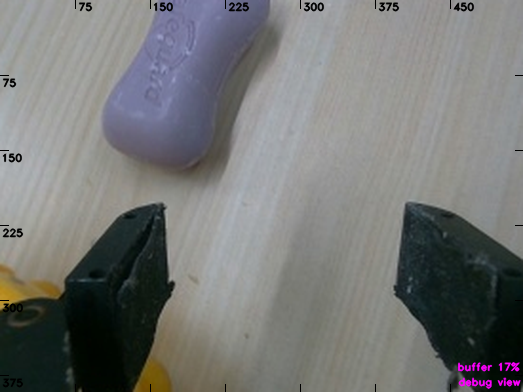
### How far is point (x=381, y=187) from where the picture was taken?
Approximately 0.171m.

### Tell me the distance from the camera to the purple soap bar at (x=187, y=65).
Somewhere near 0.167m.

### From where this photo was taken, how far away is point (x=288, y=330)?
Around 0.163m.

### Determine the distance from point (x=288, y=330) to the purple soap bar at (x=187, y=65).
Close to 0.113m.

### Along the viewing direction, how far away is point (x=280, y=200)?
0.177m or so.

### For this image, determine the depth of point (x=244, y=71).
It's roughly 0.197m from the lens.

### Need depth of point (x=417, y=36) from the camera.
Somewhere near 0.185m.

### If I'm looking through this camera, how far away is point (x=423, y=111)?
The depth is 0.176m.

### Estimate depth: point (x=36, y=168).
Looks like 0.205m.

